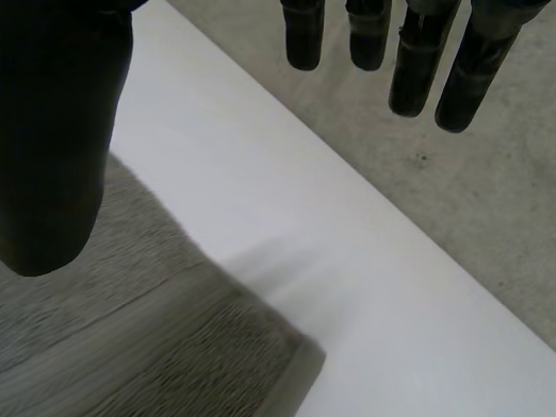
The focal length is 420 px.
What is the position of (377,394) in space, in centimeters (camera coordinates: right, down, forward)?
(8.9, 16.6, 37.0)

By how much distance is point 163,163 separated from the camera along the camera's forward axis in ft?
1.429

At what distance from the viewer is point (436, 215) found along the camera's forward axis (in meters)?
0.574

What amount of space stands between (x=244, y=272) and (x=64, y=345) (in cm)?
16.1

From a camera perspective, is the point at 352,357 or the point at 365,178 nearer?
the point at 352,357

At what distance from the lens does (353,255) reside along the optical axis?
479 millimetres

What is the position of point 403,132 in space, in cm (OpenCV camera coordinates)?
(17.3, -10.5, 57.8)

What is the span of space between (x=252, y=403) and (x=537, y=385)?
35.0 centimetres

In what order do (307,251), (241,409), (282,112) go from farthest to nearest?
(282,112) → (307,251) → (241,409)

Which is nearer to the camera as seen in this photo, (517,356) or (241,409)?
(241,409)

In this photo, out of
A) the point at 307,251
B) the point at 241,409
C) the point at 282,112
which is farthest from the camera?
the point at 282,112

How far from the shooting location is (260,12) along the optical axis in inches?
26.00

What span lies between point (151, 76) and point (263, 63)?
21.2cm

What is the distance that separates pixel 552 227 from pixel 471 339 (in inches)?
6.85

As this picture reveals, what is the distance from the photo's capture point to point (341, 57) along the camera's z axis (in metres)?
0.605

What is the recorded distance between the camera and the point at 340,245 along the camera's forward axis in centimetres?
48.2

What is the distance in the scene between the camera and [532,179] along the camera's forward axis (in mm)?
504

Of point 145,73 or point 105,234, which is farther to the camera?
point 145,73

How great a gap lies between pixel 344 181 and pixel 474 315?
0.777 ft

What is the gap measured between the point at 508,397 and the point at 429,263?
0.568ft

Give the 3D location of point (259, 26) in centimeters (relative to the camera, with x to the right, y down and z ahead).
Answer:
(-2.9, -28.8, 66.6)

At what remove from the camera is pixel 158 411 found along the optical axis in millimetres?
283

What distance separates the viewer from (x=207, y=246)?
394 mm
